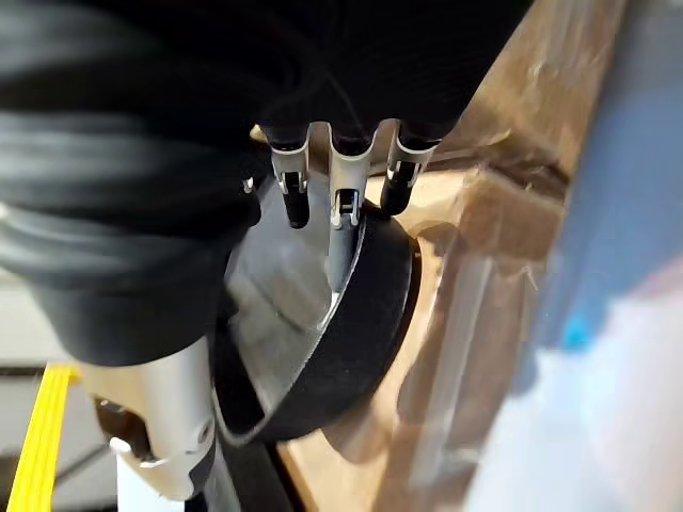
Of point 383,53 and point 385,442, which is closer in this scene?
point 383,53

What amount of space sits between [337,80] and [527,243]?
0.397ft

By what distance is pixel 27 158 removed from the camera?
1.78 inches

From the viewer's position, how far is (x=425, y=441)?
150mm

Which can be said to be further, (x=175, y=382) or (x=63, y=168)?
(x=175, y=382)

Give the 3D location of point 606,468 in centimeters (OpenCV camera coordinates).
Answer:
(9.8, 6.8, 11.6)

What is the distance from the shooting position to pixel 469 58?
6.4cm

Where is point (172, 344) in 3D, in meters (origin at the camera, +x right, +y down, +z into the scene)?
(-0.030, 0.014, 0.066)

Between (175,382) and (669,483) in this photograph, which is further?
(669,483)

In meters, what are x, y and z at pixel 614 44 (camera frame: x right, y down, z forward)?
(0.115, -0.091, 0.131)

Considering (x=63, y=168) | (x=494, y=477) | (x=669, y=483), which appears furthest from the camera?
(x=494, y=477)

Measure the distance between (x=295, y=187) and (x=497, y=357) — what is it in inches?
4.50

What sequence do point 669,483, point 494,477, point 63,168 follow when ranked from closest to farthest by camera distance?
point 63,168
point 669,483
point 494,477

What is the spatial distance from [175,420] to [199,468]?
0.021 meters

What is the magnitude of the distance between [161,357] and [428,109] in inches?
3.06

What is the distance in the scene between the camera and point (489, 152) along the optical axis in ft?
0.479

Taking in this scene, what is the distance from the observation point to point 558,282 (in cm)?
13.4

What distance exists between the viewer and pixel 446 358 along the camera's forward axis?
147 mm

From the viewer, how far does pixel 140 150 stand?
4.8cm

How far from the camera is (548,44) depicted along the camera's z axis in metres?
0.131

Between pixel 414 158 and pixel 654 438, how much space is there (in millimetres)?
122

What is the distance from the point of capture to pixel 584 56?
0.133m

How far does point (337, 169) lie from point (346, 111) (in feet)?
0.181
